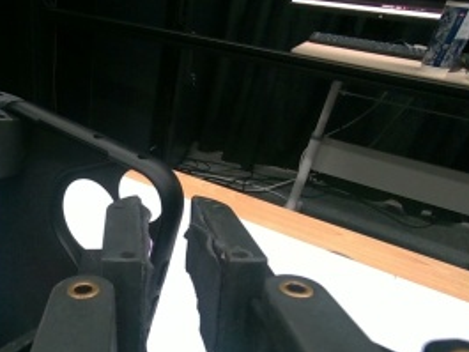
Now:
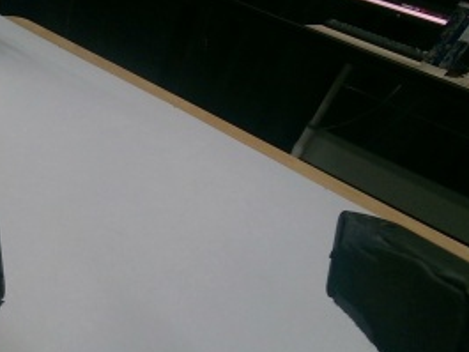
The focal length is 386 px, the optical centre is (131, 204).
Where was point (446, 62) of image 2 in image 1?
[448, 61]
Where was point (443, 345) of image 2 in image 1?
on the gripper
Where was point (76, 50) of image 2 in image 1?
hidden
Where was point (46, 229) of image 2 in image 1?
out of view
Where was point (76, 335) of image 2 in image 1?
out of view
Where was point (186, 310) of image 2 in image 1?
out of view
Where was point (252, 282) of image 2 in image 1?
out of view
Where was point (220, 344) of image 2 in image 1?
out of view
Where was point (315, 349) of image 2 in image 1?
out of view
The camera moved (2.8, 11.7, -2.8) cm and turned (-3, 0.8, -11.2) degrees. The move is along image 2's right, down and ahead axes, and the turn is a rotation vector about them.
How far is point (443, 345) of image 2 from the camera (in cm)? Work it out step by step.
In image 1: it moves with the camera, so can't triangulate
Depth ≈ 6.6 cm
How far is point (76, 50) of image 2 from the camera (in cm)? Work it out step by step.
In image 1: hidden, so can't triangulate
Depth ≈ 63.0 cm
